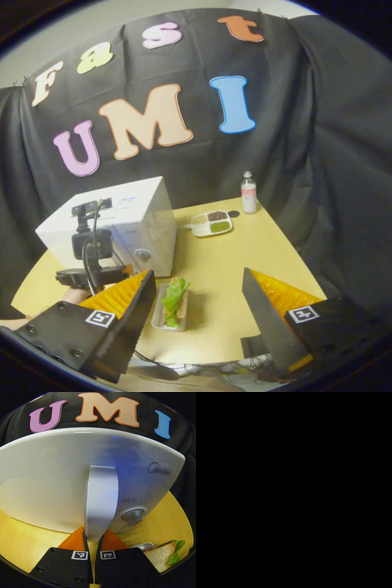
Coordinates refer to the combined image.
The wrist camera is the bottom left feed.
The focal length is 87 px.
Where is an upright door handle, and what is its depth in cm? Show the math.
Location: (101, 495)
Endpoints: (85, 502), (117, 505)
Size in pixels = √((117 - 85)² + (505 - 502)²) = 32 px
Physical size ≈ 2.0 cm
Depth = focal length × physical size / size in pixels = 87 × 2.0 / 32 = 5.4 cm
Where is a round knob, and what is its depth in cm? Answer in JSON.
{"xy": [134, 517], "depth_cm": 10.6}
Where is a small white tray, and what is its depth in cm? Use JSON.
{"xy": [143, 545], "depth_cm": 15.3}
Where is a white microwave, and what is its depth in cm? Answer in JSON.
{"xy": [42, 481], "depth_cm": 7.6}
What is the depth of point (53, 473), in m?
0.07
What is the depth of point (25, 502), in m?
0.11
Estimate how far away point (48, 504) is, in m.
0.10
